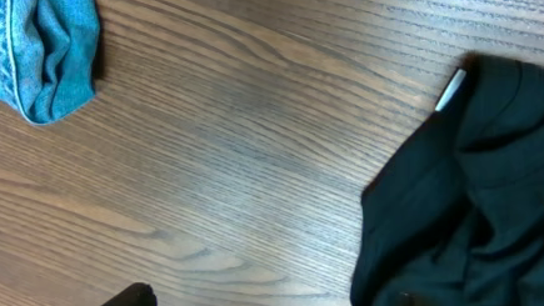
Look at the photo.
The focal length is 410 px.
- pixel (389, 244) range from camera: 0.26 m.
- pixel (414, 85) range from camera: 0.23 m.
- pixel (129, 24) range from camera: 0.24 m.
